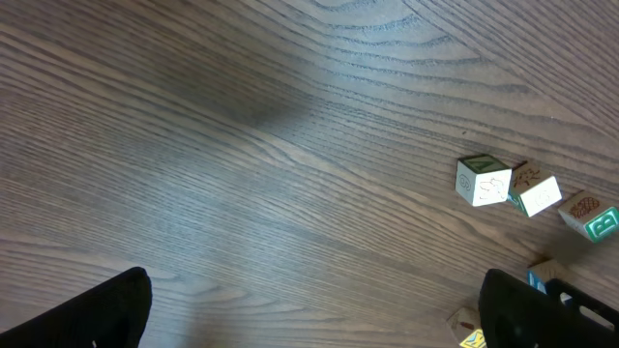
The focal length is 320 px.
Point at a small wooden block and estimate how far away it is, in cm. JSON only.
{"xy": [534, 194], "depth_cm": 26.0}
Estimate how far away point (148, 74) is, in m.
0.21
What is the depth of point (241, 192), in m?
0.26
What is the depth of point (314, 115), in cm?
23.9
